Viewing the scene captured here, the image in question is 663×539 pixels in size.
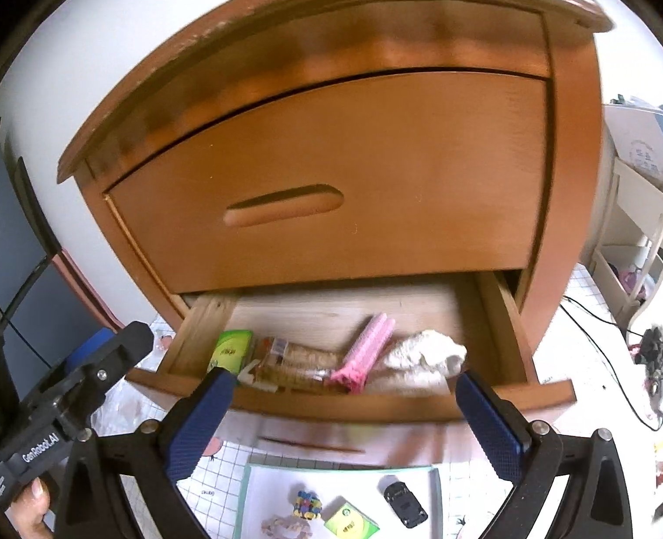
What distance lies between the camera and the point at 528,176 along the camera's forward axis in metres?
0.14

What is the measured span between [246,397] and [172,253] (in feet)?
0.54

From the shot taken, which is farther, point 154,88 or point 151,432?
point 154,88

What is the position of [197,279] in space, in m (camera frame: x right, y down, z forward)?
(-0.143, 0.010, 0.262)

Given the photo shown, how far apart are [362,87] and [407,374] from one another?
214 mm

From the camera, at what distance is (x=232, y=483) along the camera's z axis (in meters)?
0.33

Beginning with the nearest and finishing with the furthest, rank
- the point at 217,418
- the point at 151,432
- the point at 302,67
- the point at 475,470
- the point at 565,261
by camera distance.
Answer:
1. the point at 151,432
2. the point at 217,418
3. the point at 302,67
4. the point at 565,261
5. the point at 475,470

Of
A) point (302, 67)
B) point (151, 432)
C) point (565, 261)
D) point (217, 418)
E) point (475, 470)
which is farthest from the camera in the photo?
point (475, 470)

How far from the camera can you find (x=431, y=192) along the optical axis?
0.531ft

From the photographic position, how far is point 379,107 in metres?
0.13

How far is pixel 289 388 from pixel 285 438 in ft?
0.19

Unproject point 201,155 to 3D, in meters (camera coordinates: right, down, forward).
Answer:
(-0.095, -0.084, 0.167)

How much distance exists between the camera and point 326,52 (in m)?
0.11

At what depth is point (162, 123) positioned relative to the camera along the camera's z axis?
0.490ft

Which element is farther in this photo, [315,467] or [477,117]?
[315,467]

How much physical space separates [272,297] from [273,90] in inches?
11.46

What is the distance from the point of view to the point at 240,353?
11.48 inches

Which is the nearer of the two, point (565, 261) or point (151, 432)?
point (151, 432)

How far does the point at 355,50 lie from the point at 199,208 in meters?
0.17

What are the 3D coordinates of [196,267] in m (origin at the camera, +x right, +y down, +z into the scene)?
(-0.138, -0.003, 0.249)

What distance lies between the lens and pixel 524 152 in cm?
12.6

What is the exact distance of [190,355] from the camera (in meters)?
0.28

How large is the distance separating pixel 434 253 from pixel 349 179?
0.08 meters
